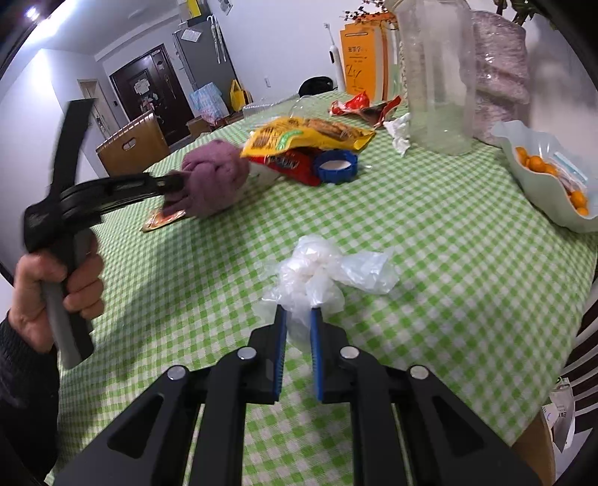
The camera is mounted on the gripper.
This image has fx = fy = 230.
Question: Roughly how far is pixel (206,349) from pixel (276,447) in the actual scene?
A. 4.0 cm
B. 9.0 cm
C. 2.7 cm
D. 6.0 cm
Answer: B

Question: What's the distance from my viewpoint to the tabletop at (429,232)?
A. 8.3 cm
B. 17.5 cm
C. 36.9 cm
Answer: B

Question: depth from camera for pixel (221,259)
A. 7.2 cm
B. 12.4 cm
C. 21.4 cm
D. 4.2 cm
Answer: C

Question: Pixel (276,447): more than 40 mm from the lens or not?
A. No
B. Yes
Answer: B

